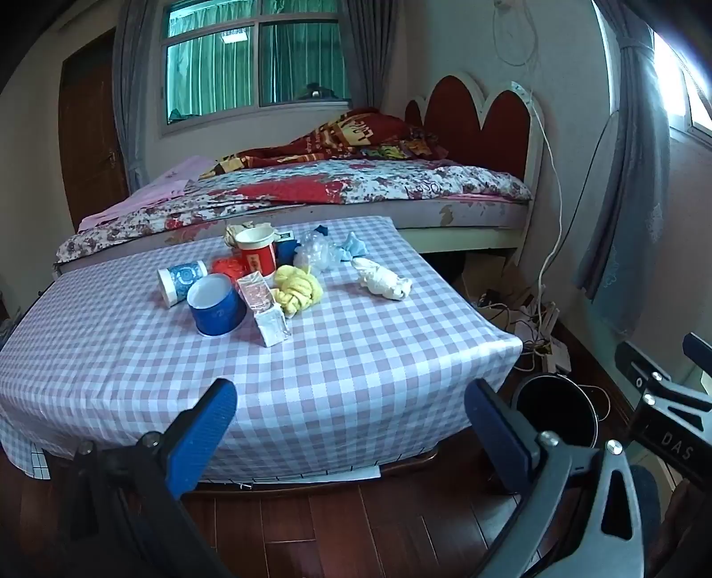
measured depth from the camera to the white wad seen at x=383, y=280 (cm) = 38.5
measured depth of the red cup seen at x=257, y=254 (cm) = 42.5
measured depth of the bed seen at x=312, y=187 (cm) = 75.3
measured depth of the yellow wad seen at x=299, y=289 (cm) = 35.1
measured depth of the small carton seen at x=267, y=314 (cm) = 30.3
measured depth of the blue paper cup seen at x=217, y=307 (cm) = 31.9
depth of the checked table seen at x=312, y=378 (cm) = 28.2
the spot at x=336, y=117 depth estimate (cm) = 180.1
